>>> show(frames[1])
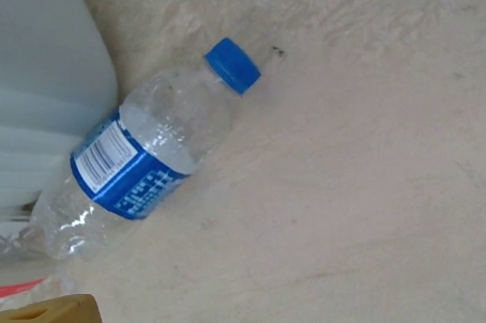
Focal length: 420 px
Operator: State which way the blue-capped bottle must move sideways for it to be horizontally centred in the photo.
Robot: right
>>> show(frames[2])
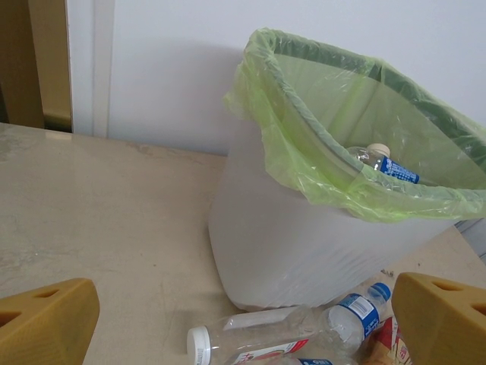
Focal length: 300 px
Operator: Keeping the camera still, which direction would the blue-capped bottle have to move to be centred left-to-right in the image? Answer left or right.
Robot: left
